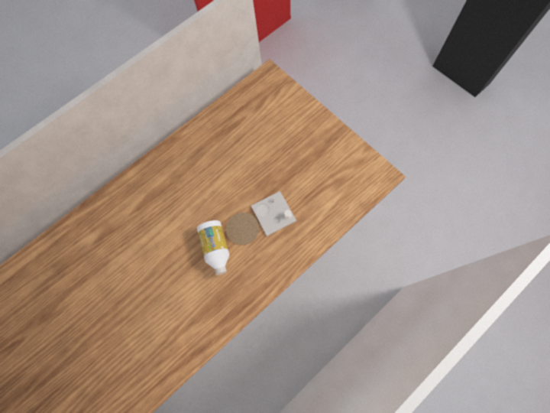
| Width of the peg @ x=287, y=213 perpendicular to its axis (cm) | 2 cm |
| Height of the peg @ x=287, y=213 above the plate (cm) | 3 cm |
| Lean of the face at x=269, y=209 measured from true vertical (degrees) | 81° |
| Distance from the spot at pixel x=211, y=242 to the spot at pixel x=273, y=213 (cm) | 20 cm |
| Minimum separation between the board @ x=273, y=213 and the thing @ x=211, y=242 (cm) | 10 cm |
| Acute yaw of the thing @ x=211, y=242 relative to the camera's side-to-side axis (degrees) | 72° |
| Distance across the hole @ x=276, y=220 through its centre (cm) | 2 cm |
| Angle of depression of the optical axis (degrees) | 71° |
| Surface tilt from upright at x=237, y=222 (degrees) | 90° |
